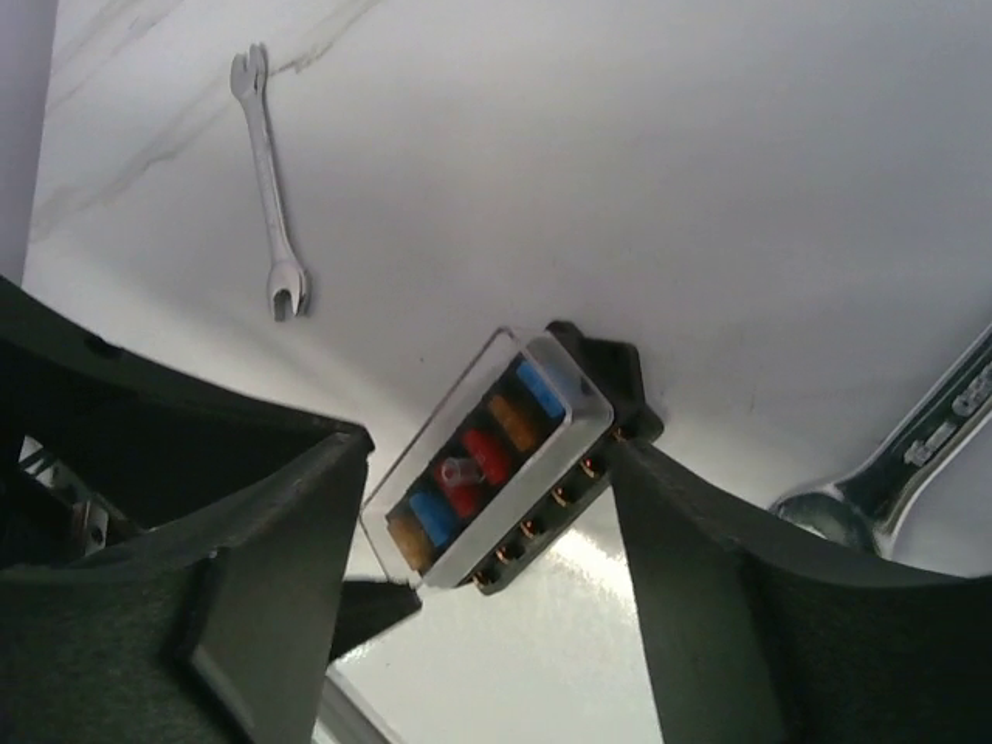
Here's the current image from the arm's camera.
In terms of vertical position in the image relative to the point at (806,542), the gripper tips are further up.
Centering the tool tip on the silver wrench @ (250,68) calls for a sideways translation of 13.1 centimetres to the left.
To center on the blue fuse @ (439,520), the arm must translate left.
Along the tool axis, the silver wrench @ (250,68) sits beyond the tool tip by 25.8 centimetres.
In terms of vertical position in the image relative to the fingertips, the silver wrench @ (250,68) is further up.
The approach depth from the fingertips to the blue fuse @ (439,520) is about 1.0 centimetres.
